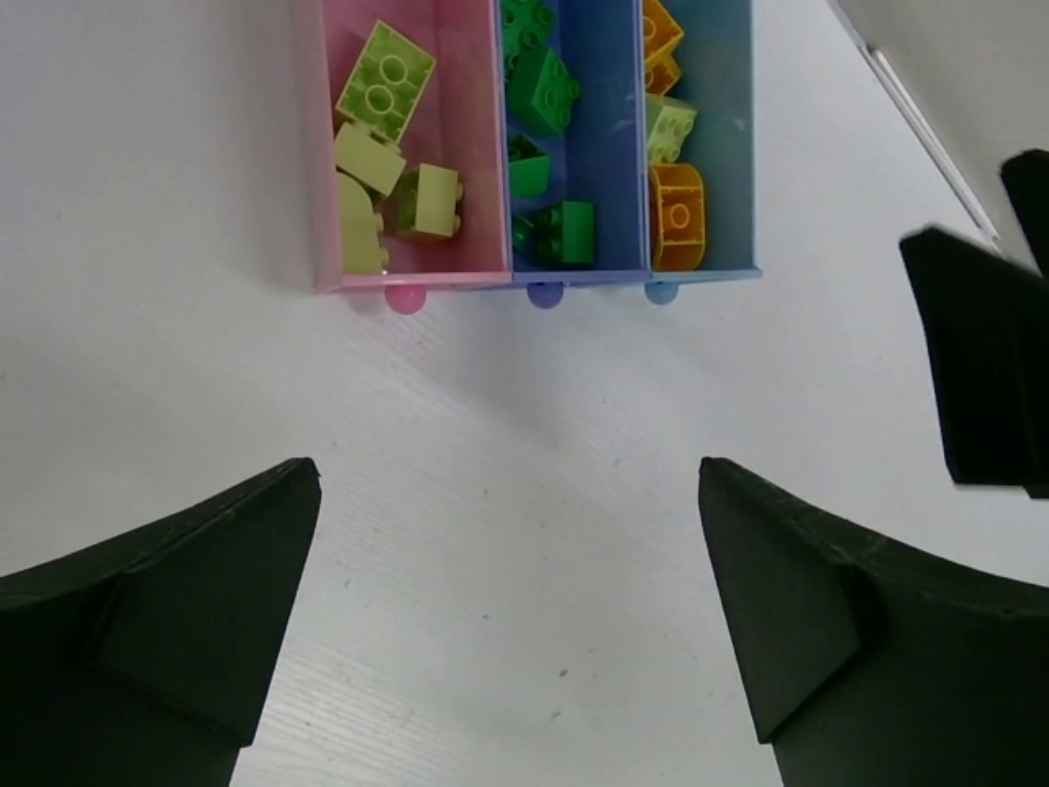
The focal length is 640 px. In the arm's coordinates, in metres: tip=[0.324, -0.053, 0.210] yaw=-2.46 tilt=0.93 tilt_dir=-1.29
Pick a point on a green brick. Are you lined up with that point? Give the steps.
Green brick: pixel (544, 90)
Spot straight below the gripper: (340, 417)
Gap right in the image ≈ 0.099 m
Gap up in the image ≈ 0.165 m
Image right, in the arm's axes = (cos(yaw), sin(yaw)) = (cos(-2.46), sin(-2.46)) = (-0.777, -0.630)
Image up, in the arm's axes = (-sin(yaw), cos(yaw)) = (0.630, -0.777)
Move = gap right × image right + gap up × image up = 0.099 × (-0.777, -0.630) + 0.165 × (0.630, -0.777) = (0.027, -0.191) m
New position = tip + move = (0.324, -0.053) + (0.027, -0.191) = (0.351, -0.244) m
Length of the move = √(0.027² + (-0.191)²) = 0.193 m
Lined up (within 0.02 m)? 0.193 ≥ 0.02, so no
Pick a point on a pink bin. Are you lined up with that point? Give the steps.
Pink bin: pixel (456, 131)
Spot straight below the gripper: (340, 417)
Gap right in the image ≈ 0.054 m
Gap up in the image ≈ 0.141 m
Image right, in the arm's axes = (cos(yaw), sin(yaw)) = (cos(-2.46), sin(-2.46)) = (-0.777, -0.630)
Image up, in the arm's axes = (-sin(yaw), cos(yaw)) = (0.630, -0.777)
Move = gap right × image right + gap up × image up = 0.054 × (-0.777, -0.630) + 0.141 × (0.630, -0.777) = (0.047, -0.144) m
New position = tip + move = (0.324, -0.053) + (0.047, -0.144) = (0.371, -0.197) m
Length of the move = √(0.047² + (-0.144)²) = 0.151 m
Lined up (within 0.02 m)? 0.151 ≥ 0.02, so no
